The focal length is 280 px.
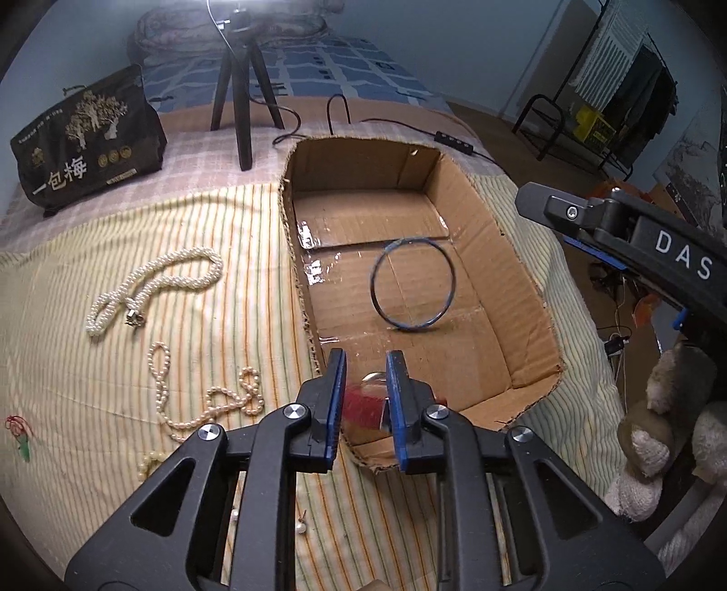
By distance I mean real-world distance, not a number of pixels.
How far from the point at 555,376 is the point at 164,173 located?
0.456 metres

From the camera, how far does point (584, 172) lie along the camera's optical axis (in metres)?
1.632

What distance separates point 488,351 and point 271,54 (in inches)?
38.68

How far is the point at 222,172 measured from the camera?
0.282m

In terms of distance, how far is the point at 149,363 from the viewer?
0.162m

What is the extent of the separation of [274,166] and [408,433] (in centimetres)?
31.9

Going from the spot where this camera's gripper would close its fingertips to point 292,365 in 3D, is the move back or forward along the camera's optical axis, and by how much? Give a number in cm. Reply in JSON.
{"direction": "forward", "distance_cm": 6.1}

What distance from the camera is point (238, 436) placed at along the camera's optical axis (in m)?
0.069

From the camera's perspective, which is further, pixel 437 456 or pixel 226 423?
pixel 226 423

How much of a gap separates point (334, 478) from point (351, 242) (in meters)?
0.195

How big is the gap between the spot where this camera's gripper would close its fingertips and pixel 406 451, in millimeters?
66

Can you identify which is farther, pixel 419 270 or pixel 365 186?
pixel 365 186

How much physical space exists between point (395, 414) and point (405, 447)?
1.4 cm

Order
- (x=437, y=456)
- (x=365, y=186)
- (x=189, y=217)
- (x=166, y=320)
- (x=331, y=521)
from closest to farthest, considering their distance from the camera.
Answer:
(x=437, y=456)
(x=331, y=521)
(x=166, y=320)
(x=189, y=217)
(x=365, y=186)

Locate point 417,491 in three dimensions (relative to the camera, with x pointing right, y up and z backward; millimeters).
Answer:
(38, -148, -160)

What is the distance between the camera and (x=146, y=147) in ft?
0.754

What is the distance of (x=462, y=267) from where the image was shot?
0.887 ft

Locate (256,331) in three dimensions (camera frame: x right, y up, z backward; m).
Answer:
(-0.080, -0.033, -0.198)

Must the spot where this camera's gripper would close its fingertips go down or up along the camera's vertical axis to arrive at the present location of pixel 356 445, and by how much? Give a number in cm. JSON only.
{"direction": "down", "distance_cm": 7.5}

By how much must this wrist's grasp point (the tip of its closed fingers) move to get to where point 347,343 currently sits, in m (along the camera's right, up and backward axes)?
(-0.012, -0.007, -0.075)

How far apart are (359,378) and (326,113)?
0.409 m

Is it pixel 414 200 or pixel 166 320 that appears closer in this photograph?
pixel 166 320

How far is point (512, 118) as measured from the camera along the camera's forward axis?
166.9cm

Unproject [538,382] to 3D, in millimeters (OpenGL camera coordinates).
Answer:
(140, -76, -184)

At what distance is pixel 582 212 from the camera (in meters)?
0.087

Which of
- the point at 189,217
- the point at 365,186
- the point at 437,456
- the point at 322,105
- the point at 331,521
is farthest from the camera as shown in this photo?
the point at 322,105

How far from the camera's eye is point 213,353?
7.13 inches
